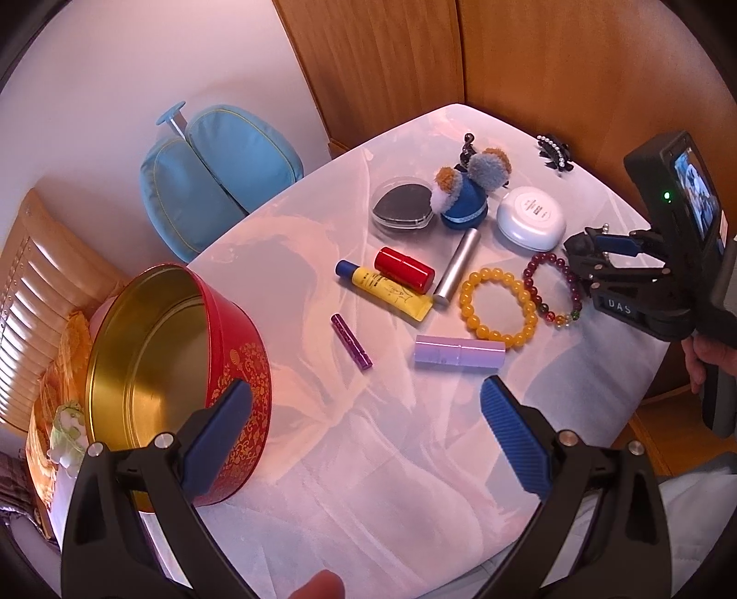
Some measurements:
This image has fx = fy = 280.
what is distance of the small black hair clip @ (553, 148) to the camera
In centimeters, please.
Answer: Approximately 28.5 centimeters.
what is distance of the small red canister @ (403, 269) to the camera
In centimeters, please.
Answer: Approximately 25.3 centimeters.
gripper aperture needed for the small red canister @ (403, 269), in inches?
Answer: Approximately 1.0 inches.
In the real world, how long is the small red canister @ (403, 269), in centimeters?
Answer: Approximately 5.7 centimeters.
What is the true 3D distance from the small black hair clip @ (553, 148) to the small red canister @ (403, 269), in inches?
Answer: Approximately 11.5 inches.
